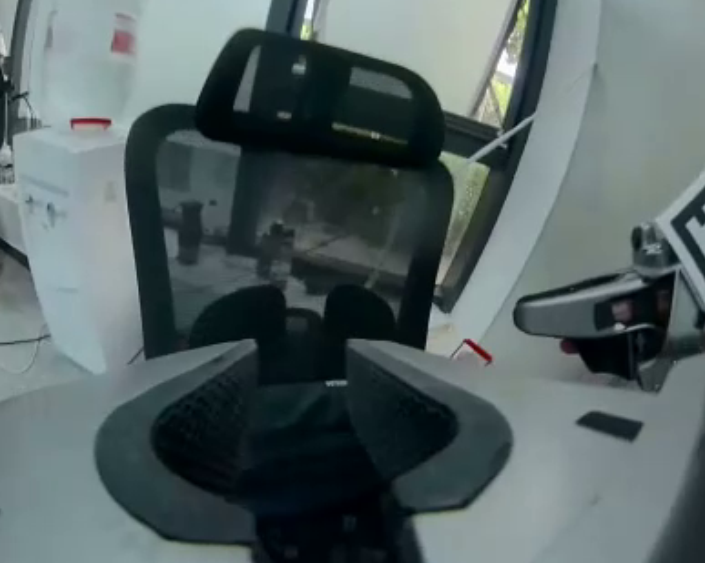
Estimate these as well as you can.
| sensor-to-spot at pixel (312, 28) distance (inches) | 30.7 |
| proximity winner the spot at pixel (525, 163) vs the spot at pixel (106, 321) | spot at pixel (106, 321) |
| the spot at pixel (496, 93) depth from viewpoint (inches) | 35.9 |
| camera depth of the spot at pixel (452, 110) (inches) | 38.6 |
